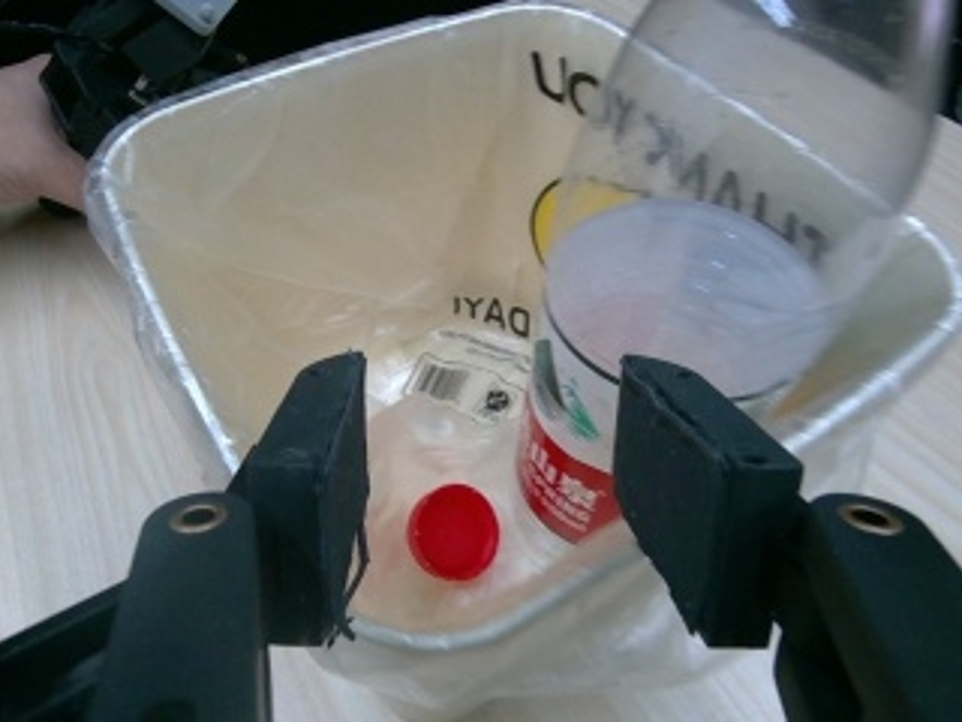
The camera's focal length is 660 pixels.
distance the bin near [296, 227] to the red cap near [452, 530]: 5 inches
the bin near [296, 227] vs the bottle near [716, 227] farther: the bin
